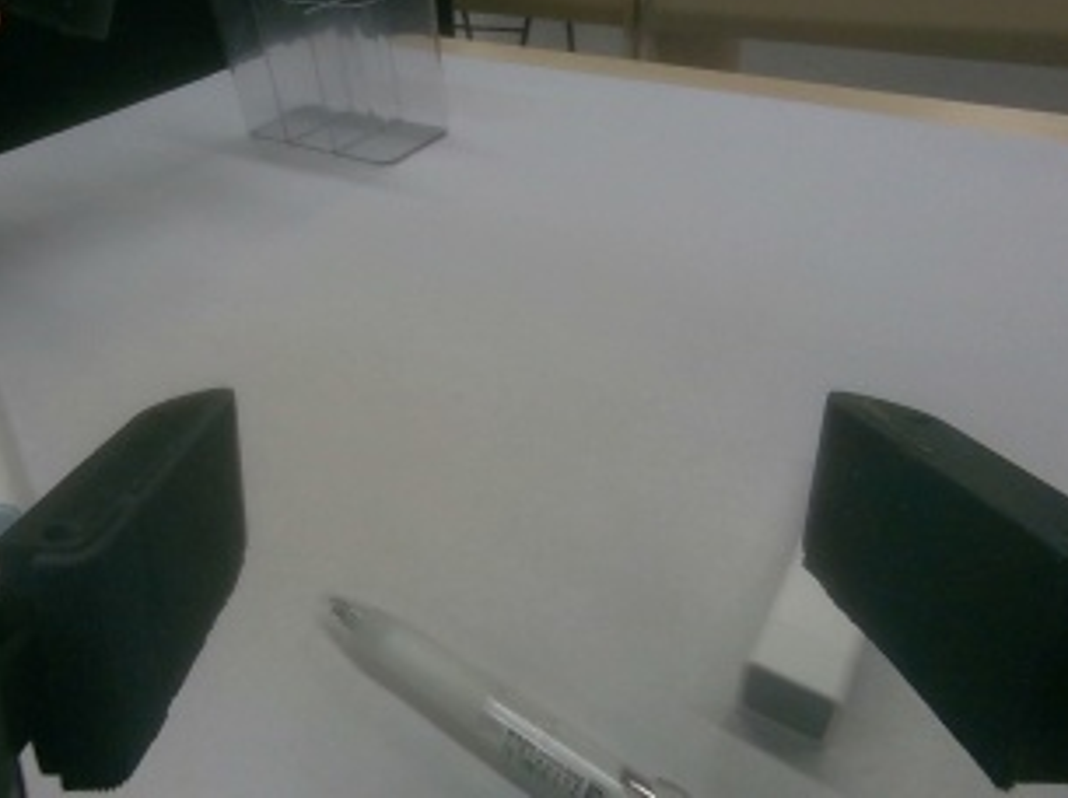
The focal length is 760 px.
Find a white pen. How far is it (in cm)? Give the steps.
Location: (555, 764)
Endpoints: (474, 752), (510, 692)
Size in pixels = sqrt((510 - 474)**2 + (752 - 692)**2) = 70 px
True size ~ 1.6 cm
Depth = focal length * true size / size in pixels = 760 * 1.6 / 70 = 17.4 cm
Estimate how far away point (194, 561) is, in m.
0.083
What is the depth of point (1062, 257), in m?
0.293
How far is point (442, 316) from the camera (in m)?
0.307
